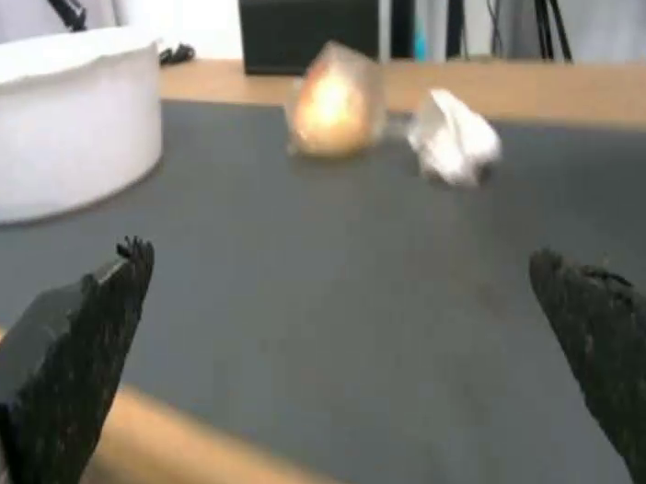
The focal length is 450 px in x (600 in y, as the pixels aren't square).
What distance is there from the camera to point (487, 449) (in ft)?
0.587

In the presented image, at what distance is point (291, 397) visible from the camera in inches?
8.15

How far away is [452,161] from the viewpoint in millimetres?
351

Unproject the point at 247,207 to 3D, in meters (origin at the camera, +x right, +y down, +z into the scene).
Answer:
(-0.061, -0.020, 0.360)

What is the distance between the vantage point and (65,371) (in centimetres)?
8.0

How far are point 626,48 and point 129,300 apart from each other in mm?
2974

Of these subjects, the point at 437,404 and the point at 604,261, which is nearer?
the point at 437,404

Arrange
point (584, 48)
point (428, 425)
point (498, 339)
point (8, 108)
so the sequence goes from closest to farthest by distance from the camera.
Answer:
point (428, 425) < point (498, 339) < point (8, 108) < point (584, 48)

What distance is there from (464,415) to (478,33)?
173.0cm

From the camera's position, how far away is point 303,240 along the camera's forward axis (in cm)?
31.4

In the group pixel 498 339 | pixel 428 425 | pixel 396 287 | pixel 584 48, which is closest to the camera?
pixel 428 425

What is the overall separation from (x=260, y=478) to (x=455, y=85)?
522 mm

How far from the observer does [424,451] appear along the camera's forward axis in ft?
0.591

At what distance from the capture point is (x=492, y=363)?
0.213 metres

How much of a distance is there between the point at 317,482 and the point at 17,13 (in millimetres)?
1244

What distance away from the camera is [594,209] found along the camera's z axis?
1.036 ft

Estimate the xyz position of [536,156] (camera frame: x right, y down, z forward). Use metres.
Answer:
(0.180, -0.054, 0.391)

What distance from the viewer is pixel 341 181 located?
0.382 m

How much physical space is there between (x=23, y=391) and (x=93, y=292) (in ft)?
0.082

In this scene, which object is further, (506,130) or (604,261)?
(506,130)

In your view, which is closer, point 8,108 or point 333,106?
point 8,108

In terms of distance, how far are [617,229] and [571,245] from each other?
0.036 metres

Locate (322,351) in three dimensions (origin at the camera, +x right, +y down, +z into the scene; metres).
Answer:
(-0.001, 0.042, 0.228)
